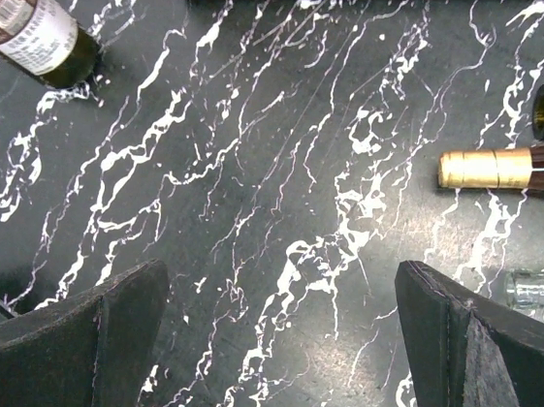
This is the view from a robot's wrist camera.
What direction should the gripper shift laterally to get farther from the white label located at (39, 48)? right
As pictured, is the wine bottle located at (5, 13) to the left or the right of the gripper fingers? left
